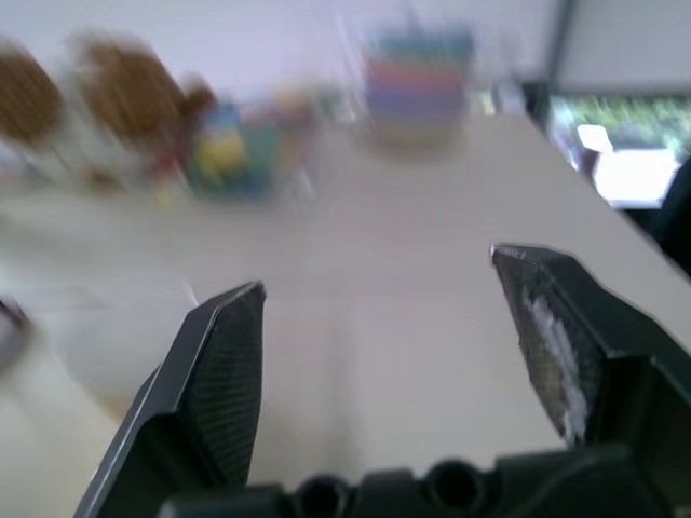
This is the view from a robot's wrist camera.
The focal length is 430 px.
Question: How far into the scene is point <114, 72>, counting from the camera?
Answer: Approximately 411 mm

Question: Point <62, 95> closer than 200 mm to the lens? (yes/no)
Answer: No

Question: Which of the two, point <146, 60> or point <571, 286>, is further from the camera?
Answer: Point <146, 60>

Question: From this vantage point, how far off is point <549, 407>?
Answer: Approximately 75 mm

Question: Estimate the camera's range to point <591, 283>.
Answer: Approximately 70 mm

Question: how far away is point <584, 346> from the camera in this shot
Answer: Approximately 63 mm

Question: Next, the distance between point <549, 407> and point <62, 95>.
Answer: Approximately 468 mm

